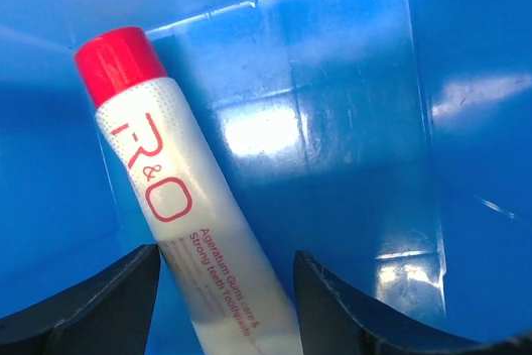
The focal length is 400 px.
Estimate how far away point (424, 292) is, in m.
0.15
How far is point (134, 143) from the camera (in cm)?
13.4
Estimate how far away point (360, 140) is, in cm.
14.0
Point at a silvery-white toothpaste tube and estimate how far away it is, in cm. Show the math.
Position in the image: (243, 317)
Edge pixels: (159, 245), (239, 209)
Size in pixels = √((239 - 159)² + (245 - 209)²) = 88 px
Physical size ≈ 3.2 cm
Depth = focal length × physical size / size in pixels = 400 × 3.2 / 88 = 14.5 cm
